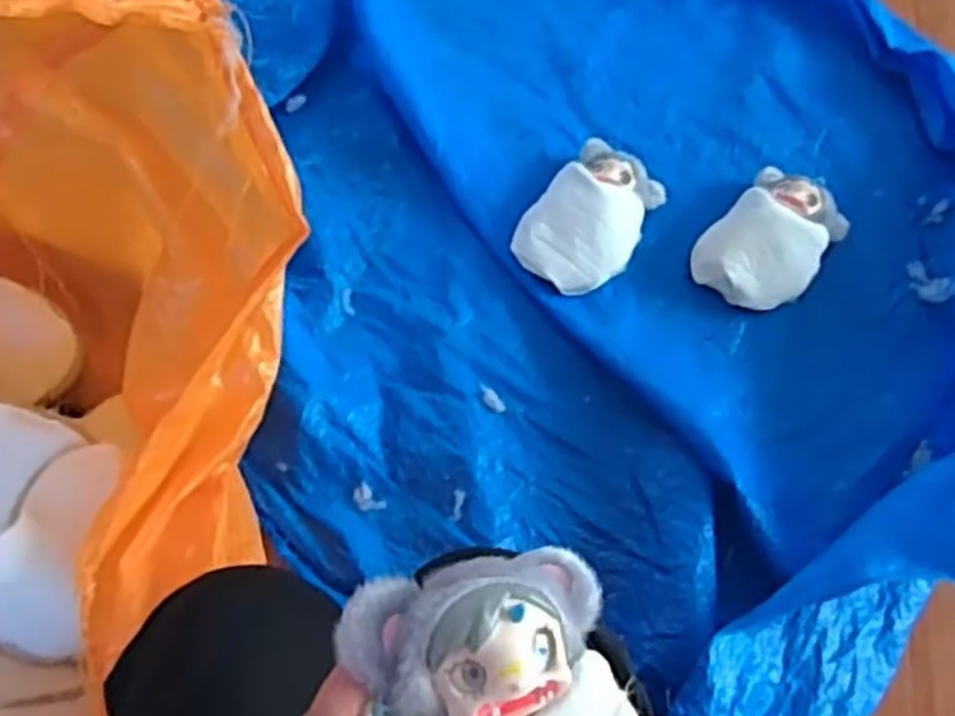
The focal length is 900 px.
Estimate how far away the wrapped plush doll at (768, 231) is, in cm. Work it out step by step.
Opposite edges: (811, 179), (725, 303)
True size: about 17.0 cm
Size in pixels = sqrt((811 - 725)^2 + (303 - 179)^2) = 151 px
Distance from the camera = focal length * true size / size in pixels = 900 * 17.0 / 151 = 101.3 cm
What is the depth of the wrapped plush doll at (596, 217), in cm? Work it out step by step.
Opposite edges: (638, 159), (539, 280)
True size: about 17.6 cm
Size in pixels = sqrt((638 - 539)^2 + (280 - 159)^2) = 156 px
Distance from the camera = focal length * true size / size in pixels = 900 * 17.6 / 156 = 101.5 cm
